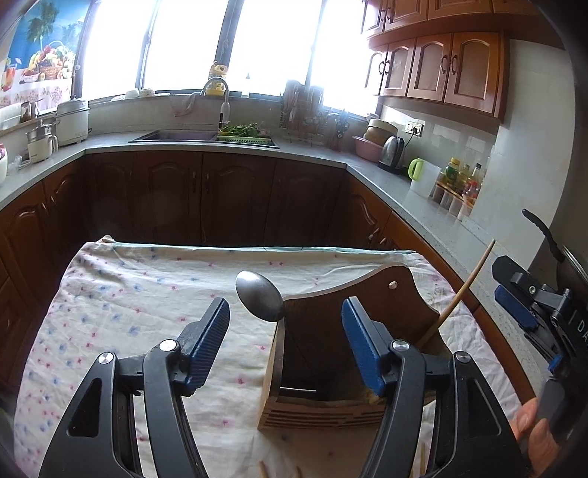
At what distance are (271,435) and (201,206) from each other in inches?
43.41

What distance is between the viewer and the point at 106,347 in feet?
0.619

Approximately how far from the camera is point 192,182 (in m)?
1.023

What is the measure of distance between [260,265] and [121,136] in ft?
4.532

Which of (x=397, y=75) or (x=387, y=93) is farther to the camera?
(x=387, y=93)

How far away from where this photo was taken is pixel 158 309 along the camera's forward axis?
10.48 inches

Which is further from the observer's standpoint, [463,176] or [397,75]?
[397,75]

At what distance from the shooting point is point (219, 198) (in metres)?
1.101

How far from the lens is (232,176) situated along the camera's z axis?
1.051 metres

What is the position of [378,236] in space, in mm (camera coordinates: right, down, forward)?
(320, -8, 827)

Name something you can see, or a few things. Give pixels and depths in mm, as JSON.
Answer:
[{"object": "floral cloth", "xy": [146, 314], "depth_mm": 252}, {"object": "metal spoon", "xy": [259, 296], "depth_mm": 123}]

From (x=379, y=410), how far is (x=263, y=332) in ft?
0.608

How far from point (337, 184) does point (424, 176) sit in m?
0.449

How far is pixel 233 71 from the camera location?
4.288 ft

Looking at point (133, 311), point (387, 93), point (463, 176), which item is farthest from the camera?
point (387, 93)

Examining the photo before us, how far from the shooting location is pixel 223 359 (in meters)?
0.234

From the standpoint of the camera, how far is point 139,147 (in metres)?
0.853

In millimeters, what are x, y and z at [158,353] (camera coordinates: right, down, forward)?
(-47, 40, 63)
